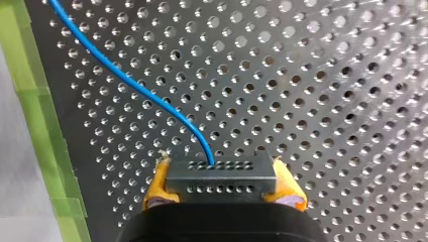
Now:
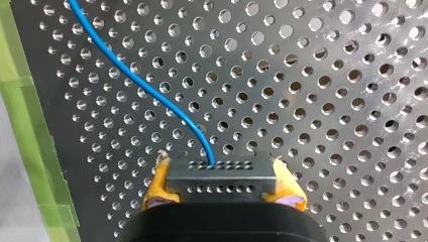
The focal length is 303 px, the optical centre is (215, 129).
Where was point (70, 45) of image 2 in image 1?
[84, 62]
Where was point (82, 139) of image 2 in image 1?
[92, 142]
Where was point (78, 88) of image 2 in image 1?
[90, 99]
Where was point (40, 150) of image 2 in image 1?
[54, 151]
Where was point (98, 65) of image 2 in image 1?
[108, 80]
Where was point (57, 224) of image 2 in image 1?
[66, 215]
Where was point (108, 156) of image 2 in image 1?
[115, 157]
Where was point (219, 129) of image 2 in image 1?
[212, 137]
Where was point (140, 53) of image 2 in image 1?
[146, 72]
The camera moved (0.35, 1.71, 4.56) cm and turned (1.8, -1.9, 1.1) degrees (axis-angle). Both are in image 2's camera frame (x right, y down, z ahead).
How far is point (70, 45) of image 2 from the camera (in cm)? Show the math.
Same point in image 1: (84, 62)
Lens distortion: small
Corrected for the turn = (84, 62) rotated by (-1.8, 1.9, -1.1) degrees = (95, 75)
Parallax in y = 75 − 45 = 30 px
Pixels from centre = 75 − 129 = -54 px
Depth = (focal length × move down − pixels from centre × move ahead) ÷ parallax = (303 × 1.71 − (-54) × 4.56) ÷ 30 = (518.13 − (-246.24)) ÷ 30 = 764.37 ÷ 30 = 25.5 cm
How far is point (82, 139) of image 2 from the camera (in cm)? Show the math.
Same point in image 1: (92, 142)
Lens distortion: small
Corrected for the turn = (92, 142) rotated by (-1.8, 1.9, -1.1) degrees = (104, 154)
Parallax in x = 104 − 82 = 22 px
Pixels from centre = 104 − 215 = -111 px
Depth = (focal length × move right − pixels from centre × move ahead) ÷ parallax = (303 × 0.35 − (-111) × 4.56) ÷ 22 = (106.05 − (-506.16)) ÷ 22 = 612.21 ÷ 22 = 27.8 cm
